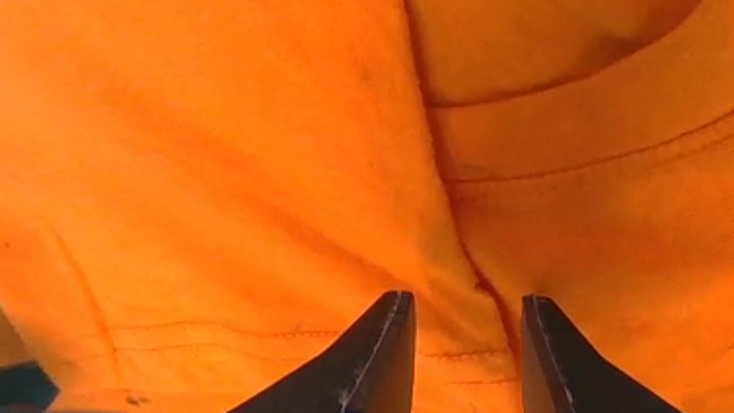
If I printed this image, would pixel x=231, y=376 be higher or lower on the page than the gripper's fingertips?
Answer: lower
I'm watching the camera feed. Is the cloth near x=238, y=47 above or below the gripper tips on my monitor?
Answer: above
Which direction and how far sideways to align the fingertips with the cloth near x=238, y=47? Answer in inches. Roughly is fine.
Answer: 2 in to the left
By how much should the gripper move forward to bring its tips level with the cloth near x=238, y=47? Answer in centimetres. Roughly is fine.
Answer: 5 cm
